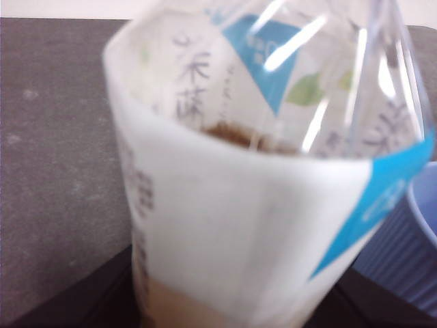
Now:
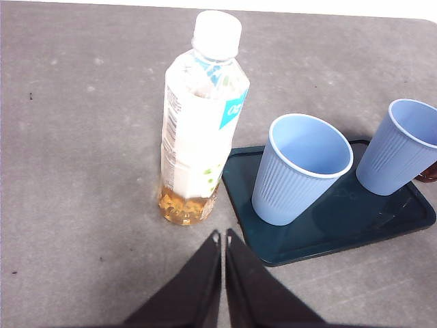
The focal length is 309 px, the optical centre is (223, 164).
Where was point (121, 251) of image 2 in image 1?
out of view
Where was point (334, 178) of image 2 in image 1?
out of view
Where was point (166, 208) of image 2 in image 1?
out of view
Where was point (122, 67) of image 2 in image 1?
[69, 101]
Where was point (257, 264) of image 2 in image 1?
on the gripper
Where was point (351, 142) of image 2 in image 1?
hidden
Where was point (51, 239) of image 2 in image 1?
out of view
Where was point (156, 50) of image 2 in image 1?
hidden
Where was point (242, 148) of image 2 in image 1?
hidden
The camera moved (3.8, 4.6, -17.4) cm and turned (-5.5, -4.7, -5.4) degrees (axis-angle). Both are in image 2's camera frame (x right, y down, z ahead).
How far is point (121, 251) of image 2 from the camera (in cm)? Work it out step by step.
Match in image 1: out of view, so can't triangulate
Depth ≈ 30.5 cm
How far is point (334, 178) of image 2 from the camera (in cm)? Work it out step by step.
Match in image 1: out of view, so can't triangulate
Depth ≈ 27.4 cm
